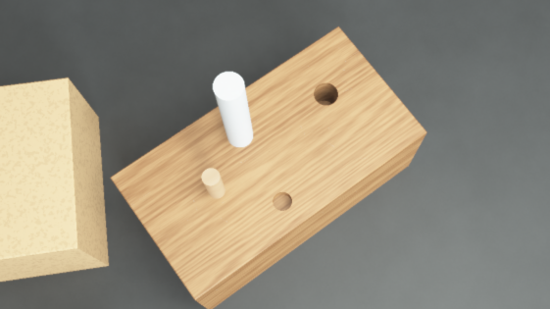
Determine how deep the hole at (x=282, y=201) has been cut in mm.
Roughly 6 millimetres
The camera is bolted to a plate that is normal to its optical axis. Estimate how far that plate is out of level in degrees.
Roughly 19°
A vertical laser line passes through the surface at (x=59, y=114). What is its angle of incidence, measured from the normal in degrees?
Roughly 0°
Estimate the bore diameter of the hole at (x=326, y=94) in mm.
Roughly 14 millimetres
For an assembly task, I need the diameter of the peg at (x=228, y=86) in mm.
Roughly 14 millimetres
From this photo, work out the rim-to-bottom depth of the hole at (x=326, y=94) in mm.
Roughly 25 millimetres
